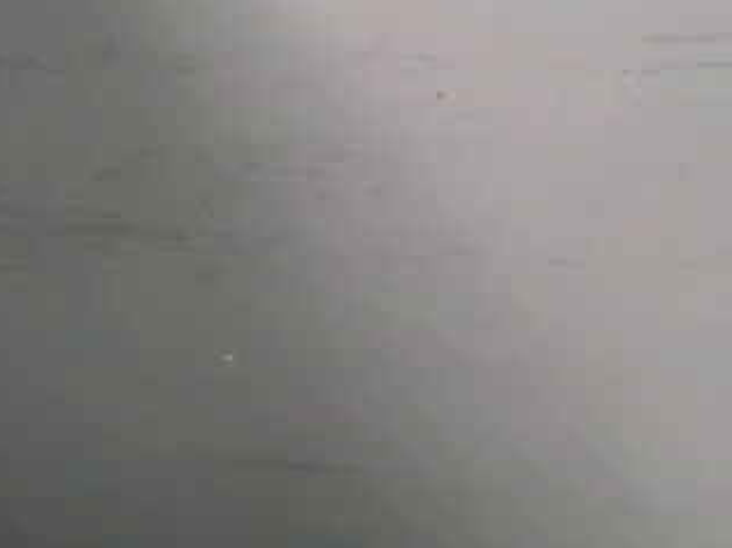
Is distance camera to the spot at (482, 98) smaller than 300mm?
Nope.
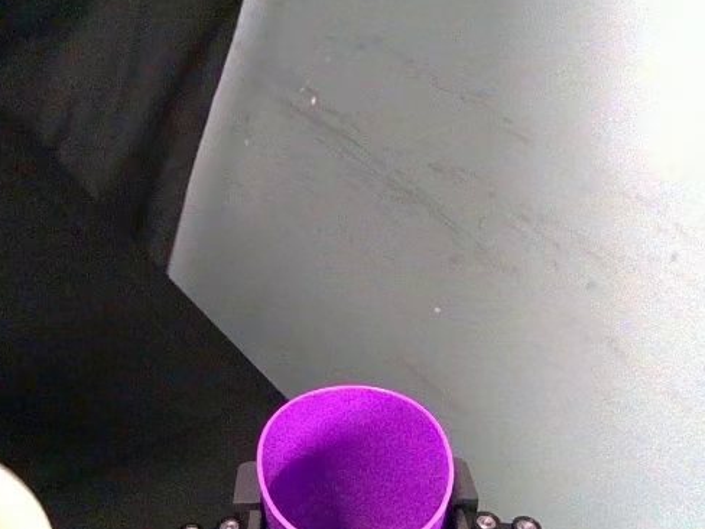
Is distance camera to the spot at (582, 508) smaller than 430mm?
Nope.
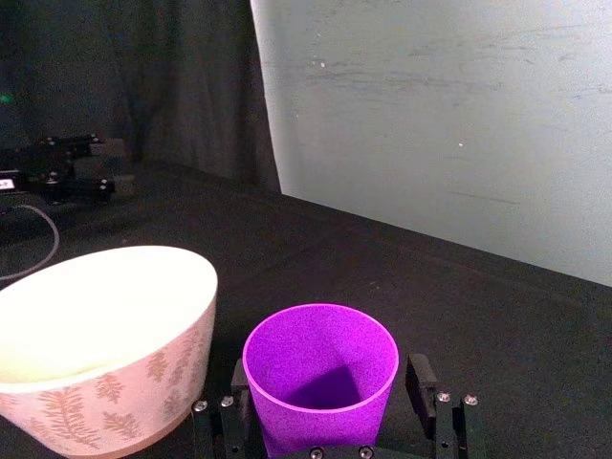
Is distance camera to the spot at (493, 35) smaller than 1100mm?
Yep.
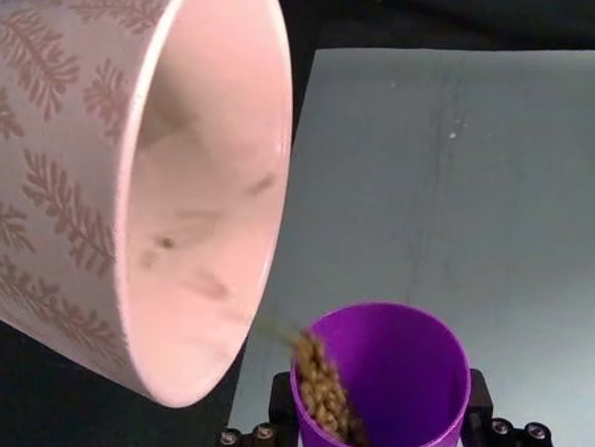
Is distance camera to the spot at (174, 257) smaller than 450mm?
Yep.
